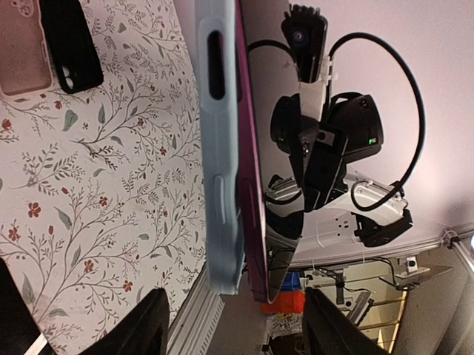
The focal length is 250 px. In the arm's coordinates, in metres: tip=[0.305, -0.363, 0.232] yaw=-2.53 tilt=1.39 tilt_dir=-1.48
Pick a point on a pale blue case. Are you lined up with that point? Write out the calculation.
Pale blue case: at (215, 14)
Going straight down, the gripper lands at: (12, 275)
Gap right in the picture ~ -0.079 m (as if seen from straight overhead; perspective puts the point's pixel right of the landing spot)
Gap up in the picture ~ 0.060 m
Picture right, in the arm's axes = (cos(yaw), sin(yaw)) = (cos(-2.53), sin(-2.53)) = (-0.819, -0.574)
Picture up, in the arm's axes = (-sin(yaw), cos(yaw)) = (0.574, -0.819)
Move = gap right * picture right + gap up * picture up = -0.079 * (-0.819, -0.574) + 0.060 * (0.574, -0.819) = (0.099, -0.004) m
New position = tip + move = (0.305, -0.363) + (0.099, -0.004) = (0.404, -0.367) m
Distance to move = sqrt(0.099**2 + (-0.004)**2) = 0.099 m
Lined up (within 0.02 m)? 0.099 >= 0.02, so no
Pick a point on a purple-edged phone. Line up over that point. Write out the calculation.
Purple-edged phone: at (249, 181)
Going straight down, the gripper lands at: (12, 275)
Gap right in the picture ~ -0.032 m (as if seen from straight overhead; perspective puts the point's pixel right of the landing spot)
Gap up in the picture ~ 0.036 m
Picture right, in the arm's axes = (cos(yaw), sin(yaw)) = (cos(-2.53), sin(-2.53)) = (-0.819, -0.574)
Picture up, in the arm's axes = (-sin(yaw), cos(yaw)) = (0.574, -0.819)
Move = gap right * picture right + gap up * picture up = -0.032 * (-0.819, -0.574) + 0.036 * (0.574, -0.819) = (0.047, -0.011) m
New position = tip + move = (0.305, -0.363) + (0.047, -0.011) = (0.352, -0.374) m
Distance to move = sqrt(0.047**2 + (-0.011)**2) = 0.048 m
Lined up already (within 0.02 m)? 0.048 >= 0.02, so no
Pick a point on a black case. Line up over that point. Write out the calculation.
Black case: at (72, 51)
Going straight down, the gripper lands at: (12, 275)
Gap right in the picture ~ -0.057 m (as if seen from straight overhead; perspective puts the point's pixel right of the landing spot)
Gap up in the picture ~ 0.276 m
Picture right, in the arm's axes = (cos(yaw), sin(yaw)) = (cos(-2.53), sin(-2.53)) = (-0.819, -0.574)
Picture up, in the arm's axes = (-sin(yaw), cos(yaw)) = (0.574, -0.819)
Move = gap right * picture right + gap up * picture up = -0.057 * (-0.819, -0.574) + 0.276 * (0.574, -0.819) = (0.205, -0.193) m
New position = tip + move = (0.305, -0.363) + (0.205, -0.193) = (0.510, -0.556) m
Distance to move = sqrt(0.205**2 + (-0.193)**2) = 0.282 m
Lined up already (within 0.02 m)? 0.282 >= 0.02, so no
